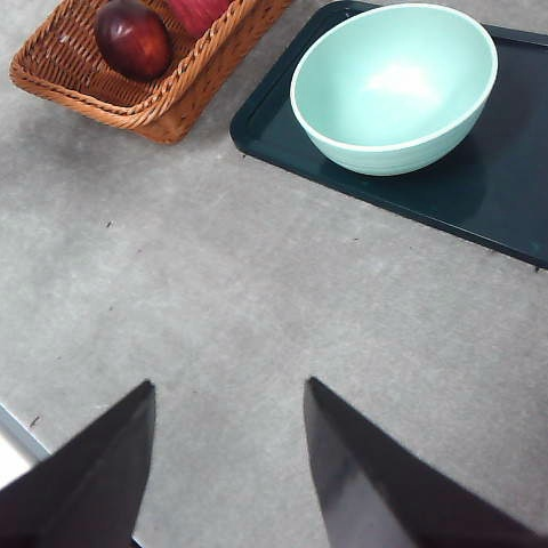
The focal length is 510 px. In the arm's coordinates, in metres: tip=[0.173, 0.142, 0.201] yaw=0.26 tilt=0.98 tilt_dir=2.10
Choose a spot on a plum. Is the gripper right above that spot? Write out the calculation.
Plum: at (133, 38)
Where the gripper would land: (355, 506)
Error right in the picture ~ -0.127 m
Error up in the picture ~ 0.350 m
Picture right, in the arm's axes = (cos(yaw), sin(yaw)) = (cos(0.26), sin(0.26)) = (0.966, 0.257)
Picture up, in the arm's axes = (-sin(yaw), cos(yaw)) = (-0.257, 0.966)
Move = error right * picture right + error up * picture up = -0.127 * (0.966, 0.257) + 0.350 * (-0.257, 0.966) = (-0.213, 0.305) m
New position = tip + move = (0.173, 0.142) + (-0.213, 0.305) = (-0.040, 0.447) m
Distance to move = sqrt((-0.213)**2 + 0.305**2) = 0.372 m
Lined up (within 0.02 m)? 0.372 >= 0.02, so no
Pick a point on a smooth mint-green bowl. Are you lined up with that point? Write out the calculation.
Smooth mint-green bowl: at (389, 86)
Where the gripper would land: (355, 506)
Error right in the picture ~ 0.061 m
Error up in the picture ~ 0.271 m
Picture right, in the arm's axes = (cos(yaw), sin(yaw)) = (cos(0.26), sin(0.26)) = (0.966, 0.257)
Picture up, in the arm's axes = (-sin(yaw), cos(yaw)) = (-0.257, 0.966)
Move = error right * picture right + error up * picture up = 0.061 * (0.966, 0.257) + 0.271 * (-0.257, 0.966) = (-0.011, 0.277) m
New position = tip + move = (0.173, 0.142) + (-0.011, 0.277) = (0.162, 0.419) m
Distance to move = sqrt((-0.011)**2 + 0.277**2) = 0.277 m
Lined up (within 0.02 m)? 0.277 >= 0.02, so no
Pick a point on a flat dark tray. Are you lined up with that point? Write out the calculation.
Flat dark tray: at (525, 193)
Where the gripper would land: (355, 506)
Error right in the picture ~ 0.122 m
Error up in the picture ~ 0.166 m
Picture right, in the arm's axes = (cos(yaw), sin(yaw)) = (cos(0.26), sin(0.26)) = (0.966, 0.257)
Picture up, in the arm's axes = (-sin(yaw), cos(yaw)) = (-0.257, 0.966)
Move = error right * picture right + error up * picture up = 0.122 * (0.966, 0.257) + 0.166 * (-0.257, 0.966) = (0.075, 0.192) m
New position = tip + move = (0.173, 0.142) + (0.075, 0.192) = (0.248, 0.334) m
Distance to move = sqrt(0.075**2 + 0.192**2) = 0.206 m
Lined up (within 0.02 m)? 0.206 >= 0.02, so no
